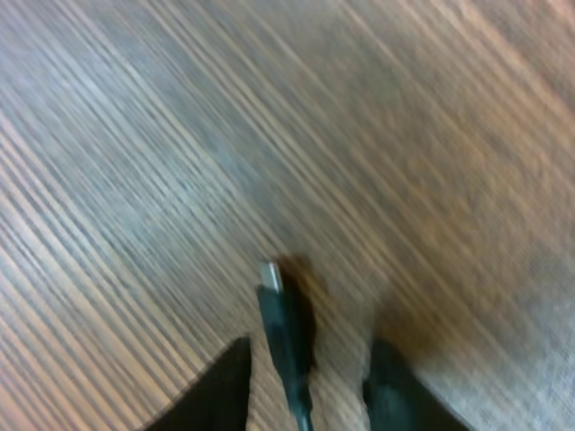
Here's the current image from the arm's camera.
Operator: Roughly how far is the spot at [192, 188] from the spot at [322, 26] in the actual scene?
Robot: 52 mm
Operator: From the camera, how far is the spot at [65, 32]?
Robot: 110 mm
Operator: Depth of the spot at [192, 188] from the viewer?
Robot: 105 mm
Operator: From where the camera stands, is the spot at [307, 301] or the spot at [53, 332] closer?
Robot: the spot at [307, 301]
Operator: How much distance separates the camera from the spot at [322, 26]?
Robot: 83 mm
